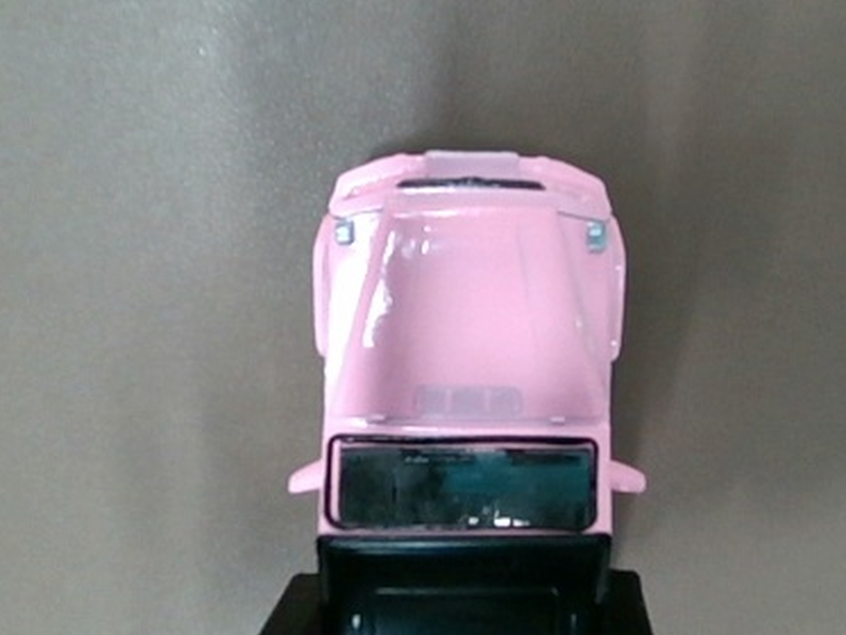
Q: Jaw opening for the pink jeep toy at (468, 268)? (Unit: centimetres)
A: 4.7 centimetres.
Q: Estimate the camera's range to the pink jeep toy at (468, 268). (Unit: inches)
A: 5.2 inches.
